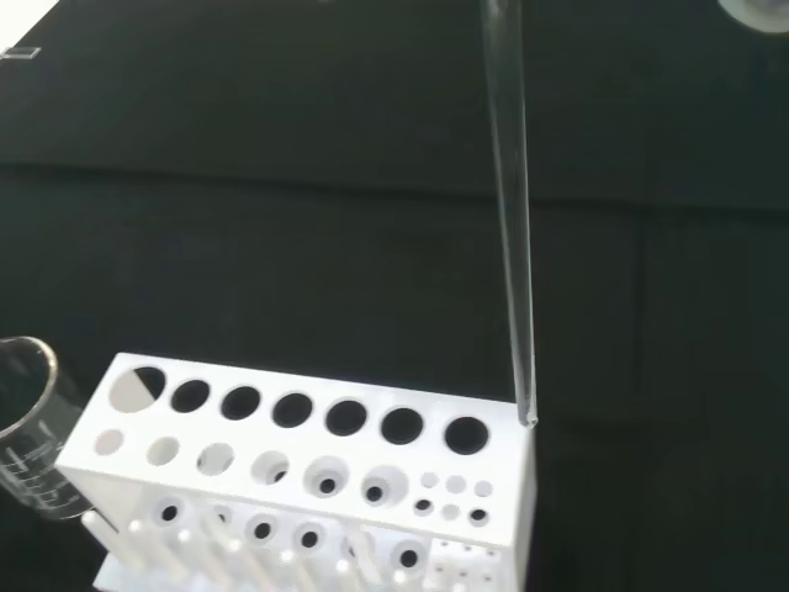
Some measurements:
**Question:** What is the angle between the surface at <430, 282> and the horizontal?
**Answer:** Around 0 deg

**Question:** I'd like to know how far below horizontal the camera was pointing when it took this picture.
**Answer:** Around 48 deg

